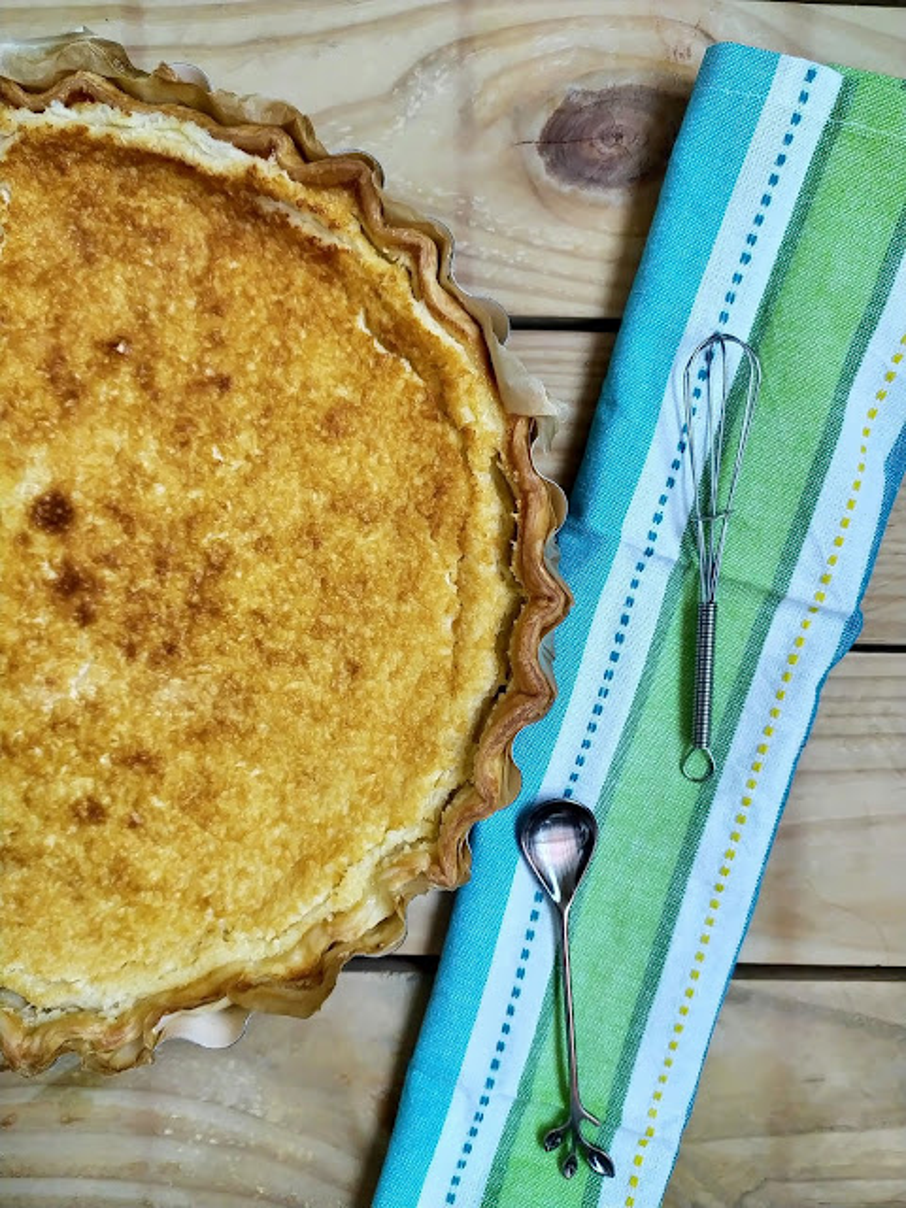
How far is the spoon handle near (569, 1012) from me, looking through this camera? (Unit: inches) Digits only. 19.3
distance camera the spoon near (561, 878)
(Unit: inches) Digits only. 19.3
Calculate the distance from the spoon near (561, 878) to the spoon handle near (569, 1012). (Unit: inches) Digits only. 1.6
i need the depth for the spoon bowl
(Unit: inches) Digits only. 19.4
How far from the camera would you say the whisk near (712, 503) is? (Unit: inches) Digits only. 19.2
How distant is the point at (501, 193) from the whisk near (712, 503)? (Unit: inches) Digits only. 4.5
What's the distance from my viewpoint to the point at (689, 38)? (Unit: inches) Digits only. 19.5
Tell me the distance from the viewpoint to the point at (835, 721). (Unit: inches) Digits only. 20.2
